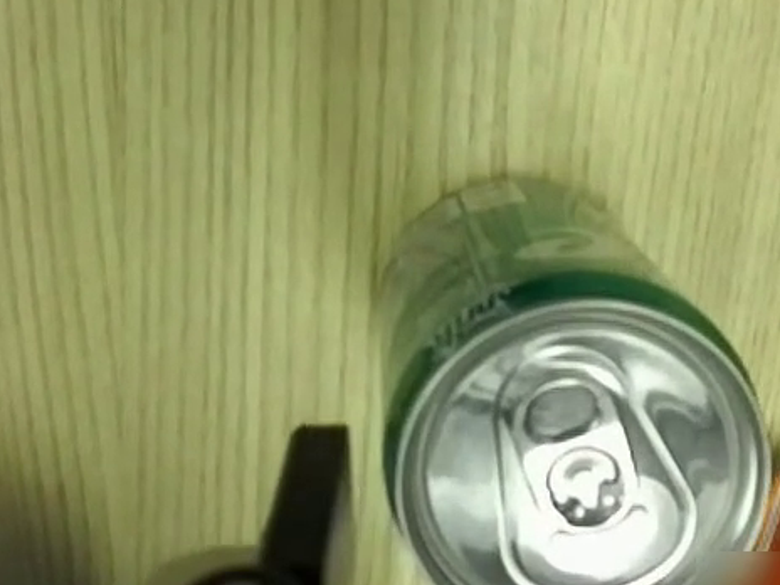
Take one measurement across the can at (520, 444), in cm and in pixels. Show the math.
Physical size ≈ 5.1 cm
Edge pixels: (412, 549), (677, 293)
Size in the image = √((677 − 412)² + (549 − 293)²) = 368 px
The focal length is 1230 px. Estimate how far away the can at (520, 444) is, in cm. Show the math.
Depth = focal length × physical size ÷ size in the image = 1230 × 5.1 ÷ 368 = 17.0 cm
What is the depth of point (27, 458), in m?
0.279
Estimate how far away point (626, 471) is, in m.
0.171
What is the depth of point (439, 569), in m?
0.174
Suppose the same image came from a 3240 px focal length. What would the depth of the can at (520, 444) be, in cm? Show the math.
Depth = focal length × physical size ÷ size in the image = 3240 × 5.1 ÷ 368 = 44.9 cm
